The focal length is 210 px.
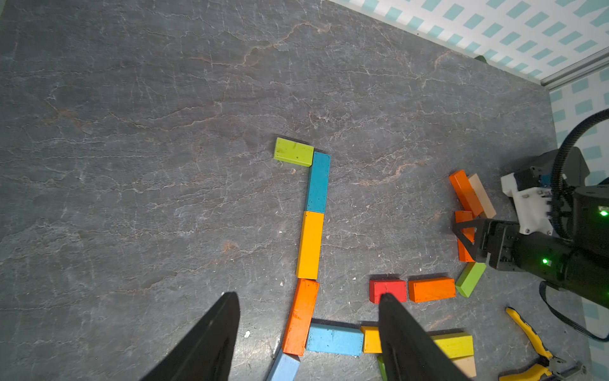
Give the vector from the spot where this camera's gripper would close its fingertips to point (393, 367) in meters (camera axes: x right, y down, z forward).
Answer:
(0.032, 0.014, -0.015)

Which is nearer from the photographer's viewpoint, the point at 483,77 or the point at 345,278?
the point at 345,278

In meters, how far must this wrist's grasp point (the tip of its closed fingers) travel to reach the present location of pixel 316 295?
0.231

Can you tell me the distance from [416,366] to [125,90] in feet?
1.296

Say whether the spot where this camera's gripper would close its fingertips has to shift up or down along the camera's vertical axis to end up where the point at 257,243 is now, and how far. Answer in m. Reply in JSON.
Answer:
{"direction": "down", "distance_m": 0.029}

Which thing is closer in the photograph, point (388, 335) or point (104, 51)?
point (388, 335)

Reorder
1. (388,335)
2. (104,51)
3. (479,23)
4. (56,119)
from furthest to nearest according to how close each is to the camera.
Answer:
(479,23)
(104,51)
(56,119)
(388,335)

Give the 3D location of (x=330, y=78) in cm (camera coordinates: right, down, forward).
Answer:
(4.3, -18.2, 39.0)

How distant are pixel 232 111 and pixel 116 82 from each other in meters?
0.150

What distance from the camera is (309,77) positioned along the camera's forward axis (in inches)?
14.83

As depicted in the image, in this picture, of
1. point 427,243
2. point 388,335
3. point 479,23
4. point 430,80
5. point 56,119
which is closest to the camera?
point 388,335

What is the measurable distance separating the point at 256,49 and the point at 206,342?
1.277 feet

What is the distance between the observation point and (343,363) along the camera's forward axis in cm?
31.4

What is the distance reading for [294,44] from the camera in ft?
1.241

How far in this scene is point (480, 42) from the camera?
0.547 m

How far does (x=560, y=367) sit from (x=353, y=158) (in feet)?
1.851

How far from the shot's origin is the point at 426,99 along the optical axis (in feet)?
1.483

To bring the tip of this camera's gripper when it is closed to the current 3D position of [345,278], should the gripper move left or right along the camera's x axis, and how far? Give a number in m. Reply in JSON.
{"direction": "right", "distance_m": 0.060}

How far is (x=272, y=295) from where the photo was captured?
0.983 feet

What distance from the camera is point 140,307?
0.830 feet

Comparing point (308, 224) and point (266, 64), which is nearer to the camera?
point (308, 224)

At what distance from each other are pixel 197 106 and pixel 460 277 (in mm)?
531

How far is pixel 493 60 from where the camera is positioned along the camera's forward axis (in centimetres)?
59.3

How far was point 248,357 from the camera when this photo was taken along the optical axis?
0.915ft

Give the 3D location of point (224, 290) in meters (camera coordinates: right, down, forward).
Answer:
(-0.111, 0.131, 0.283)

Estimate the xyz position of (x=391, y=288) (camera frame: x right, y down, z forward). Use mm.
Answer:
(135, 156, 342)

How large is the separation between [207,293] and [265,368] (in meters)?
0.123
